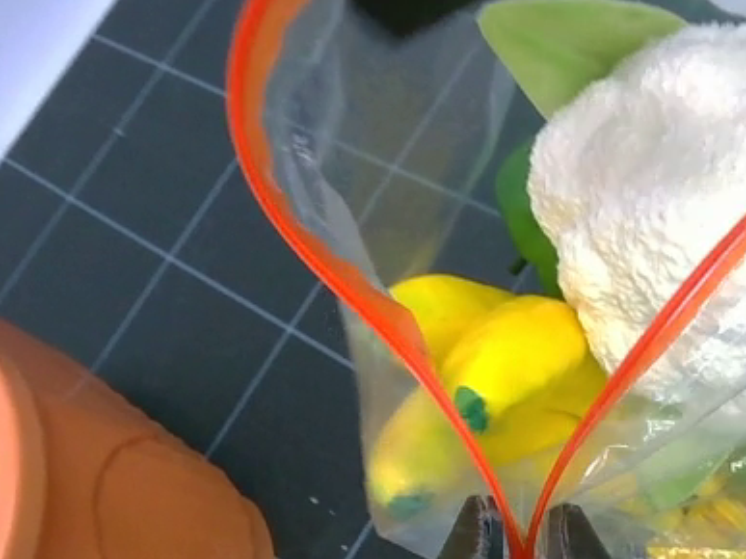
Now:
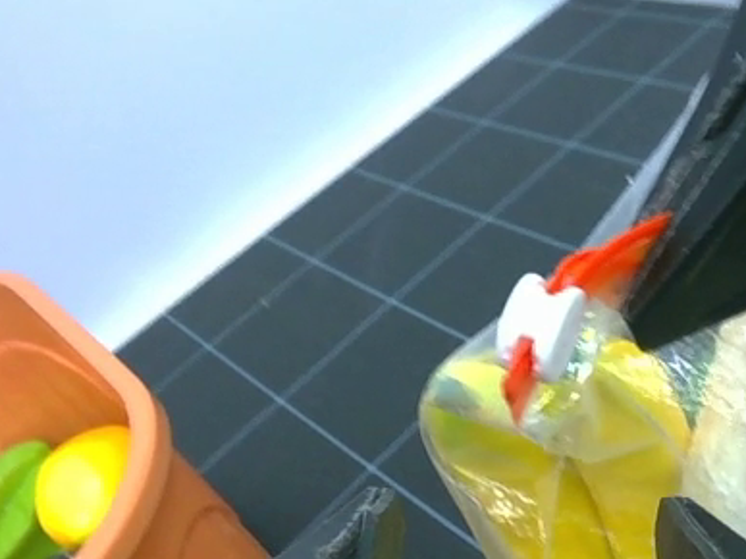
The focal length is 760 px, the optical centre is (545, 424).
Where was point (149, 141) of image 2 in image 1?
out of view
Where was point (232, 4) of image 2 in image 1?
out of view
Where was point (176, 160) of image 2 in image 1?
out of view
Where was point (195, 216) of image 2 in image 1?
out of view
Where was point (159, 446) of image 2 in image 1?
[22, 429]
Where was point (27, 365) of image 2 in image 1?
out of view
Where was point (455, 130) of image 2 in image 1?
out of view
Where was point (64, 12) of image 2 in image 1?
out of view
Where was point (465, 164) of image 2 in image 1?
out of view
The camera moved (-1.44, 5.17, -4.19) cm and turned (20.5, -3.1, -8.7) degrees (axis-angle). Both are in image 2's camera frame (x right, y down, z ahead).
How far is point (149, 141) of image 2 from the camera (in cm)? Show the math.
Match in image 1: out of view, so can't triangulate
Estimated depth ≈ 59.1 cm
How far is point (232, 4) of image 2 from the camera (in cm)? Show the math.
Match in image 1: out of view, so can't triangulate
Estimated depth ≈ 59.7 cm
